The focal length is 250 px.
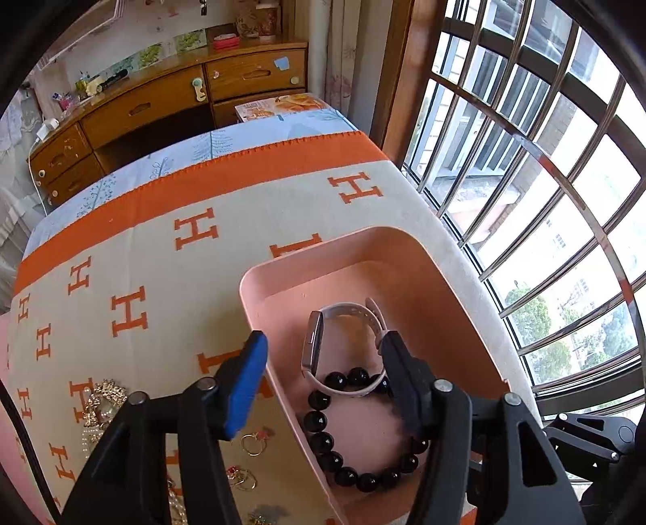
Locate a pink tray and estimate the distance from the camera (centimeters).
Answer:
(408, 246), 17.6 centimeters

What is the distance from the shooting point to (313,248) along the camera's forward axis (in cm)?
16.3

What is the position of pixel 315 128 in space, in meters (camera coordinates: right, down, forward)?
(-0.008, -0.217, 0.324)

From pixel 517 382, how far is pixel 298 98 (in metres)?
0.801

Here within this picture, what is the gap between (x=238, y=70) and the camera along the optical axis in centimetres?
56.1

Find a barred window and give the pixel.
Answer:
[545, 182]

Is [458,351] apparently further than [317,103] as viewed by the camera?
No

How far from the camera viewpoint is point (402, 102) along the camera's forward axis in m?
0.573

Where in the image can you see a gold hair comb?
(101, 408)

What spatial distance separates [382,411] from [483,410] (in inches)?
4.09

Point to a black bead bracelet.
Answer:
(323, 440)

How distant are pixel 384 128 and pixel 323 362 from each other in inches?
28.79

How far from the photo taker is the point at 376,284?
0.202 meters

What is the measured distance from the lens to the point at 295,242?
220mm

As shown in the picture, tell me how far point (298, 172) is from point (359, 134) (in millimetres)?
130

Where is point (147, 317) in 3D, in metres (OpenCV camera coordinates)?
(-0.153, 0.038, 0.178)

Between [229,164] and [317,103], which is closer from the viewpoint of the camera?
[229,164]

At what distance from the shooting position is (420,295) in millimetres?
183

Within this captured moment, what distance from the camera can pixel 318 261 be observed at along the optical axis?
0.591 feet

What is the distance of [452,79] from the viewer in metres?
0.430

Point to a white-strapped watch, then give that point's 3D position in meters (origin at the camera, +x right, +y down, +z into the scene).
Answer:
[343, 315], at (0.017, 0.031, 0.184)

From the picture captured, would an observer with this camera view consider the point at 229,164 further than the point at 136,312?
Yes
